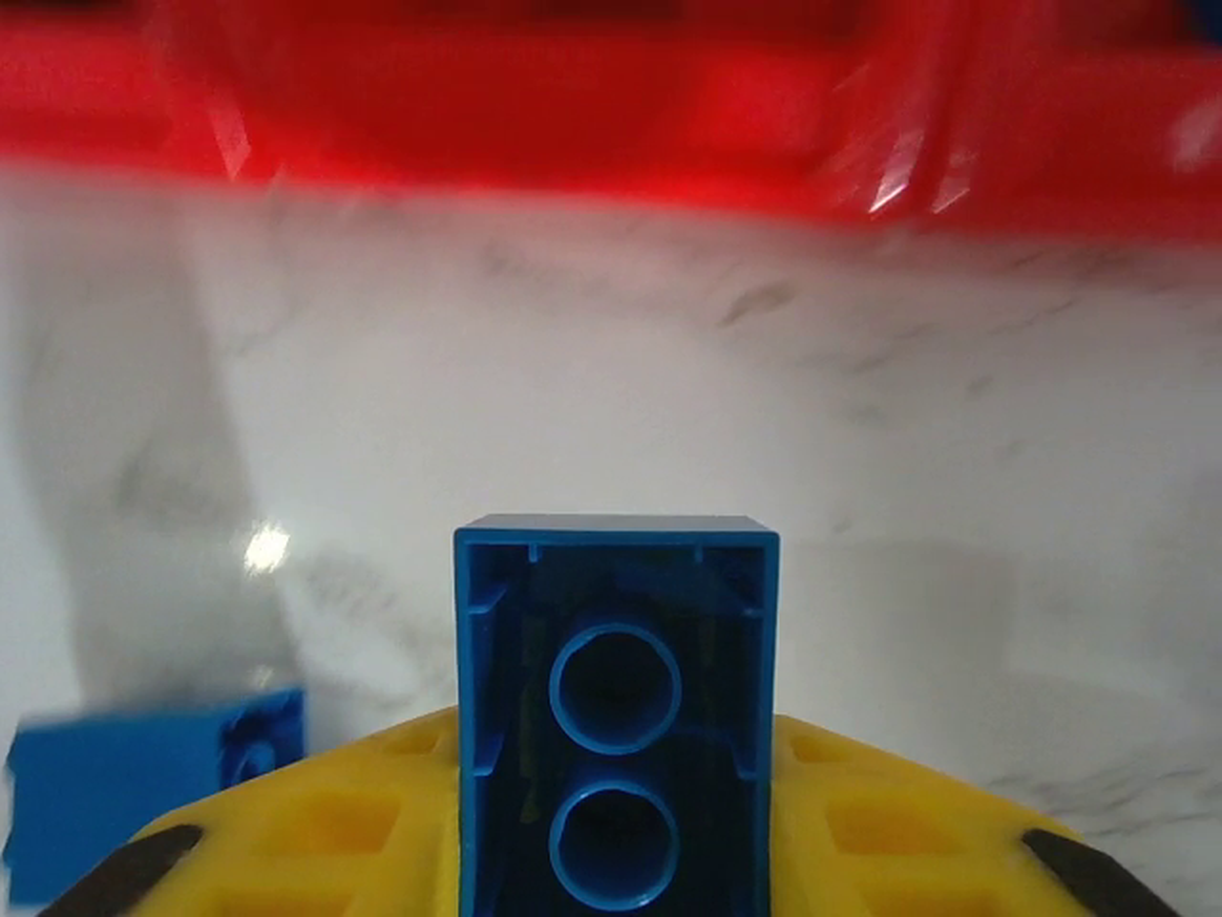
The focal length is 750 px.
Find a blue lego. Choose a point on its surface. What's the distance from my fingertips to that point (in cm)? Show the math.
Where the fingertips would meet: at (615, 754), depth ≈ 9.3 cm
Blue lego: at (562, 765), depth ≈ 8.3 cm
Forward = object depth - fingertip depth = 8.3 - 9.3 = -1.0 cm
Right of the fingertips ≈ -0.6 cm
Down from the fingertips ≈ -0.3 cm
Distance = √(forward² + right² + down²) = √((-1.0)² + (-0.6)² + (-0.3)²) = 1.2 cm
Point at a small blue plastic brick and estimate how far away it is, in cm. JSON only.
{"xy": [100, 774], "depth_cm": 12.9}
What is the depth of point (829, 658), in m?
0.150
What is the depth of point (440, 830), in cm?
7.2
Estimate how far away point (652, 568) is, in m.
0.083
